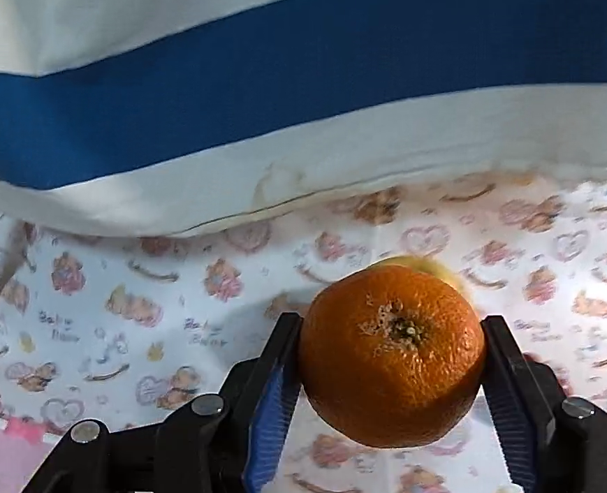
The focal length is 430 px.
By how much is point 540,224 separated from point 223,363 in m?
0.262

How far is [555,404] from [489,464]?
0.640ft

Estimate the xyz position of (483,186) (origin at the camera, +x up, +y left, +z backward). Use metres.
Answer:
(0.042, -0.124, -0.278)

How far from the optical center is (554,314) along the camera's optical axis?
1.044 feet

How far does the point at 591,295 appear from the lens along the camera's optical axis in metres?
0.326

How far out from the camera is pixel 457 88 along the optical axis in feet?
0.617

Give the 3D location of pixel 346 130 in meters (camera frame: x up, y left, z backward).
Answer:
(0.057, -0.021, -0.205)

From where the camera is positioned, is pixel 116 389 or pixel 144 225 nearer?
pixel 144 225

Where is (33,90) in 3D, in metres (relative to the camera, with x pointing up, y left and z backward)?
(0.076, 0.147, -0.184)

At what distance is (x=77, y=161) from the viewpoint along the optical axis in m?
0.197

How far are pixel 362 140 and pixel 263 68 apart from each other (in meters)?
0.061

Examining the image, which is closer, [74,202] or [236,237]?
[74,202]

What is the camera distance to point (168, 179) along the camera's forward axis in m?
0.215

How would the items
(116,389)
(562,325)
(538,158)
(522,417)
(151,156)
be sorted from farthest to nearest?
(562,325), (116,389), (151,156), (538,158), (522,417)

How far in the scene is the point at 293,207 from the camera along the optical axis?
224mm

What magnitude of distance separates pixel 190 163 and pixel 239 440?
6.60 inches

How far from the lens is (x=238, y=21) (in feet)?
0.608

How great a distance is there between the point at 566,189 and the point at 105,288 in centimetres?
36.7

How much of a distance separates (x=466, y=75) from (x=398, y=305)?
140 mm

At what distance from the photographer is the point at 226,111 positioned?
20.5 cm

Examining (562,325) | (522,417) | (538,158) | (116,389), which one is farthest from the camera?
(562,325)

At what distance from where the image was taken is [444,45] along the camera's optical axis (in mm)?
178

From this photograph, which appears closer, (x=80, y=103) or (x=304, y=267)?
(x=80, y=103)
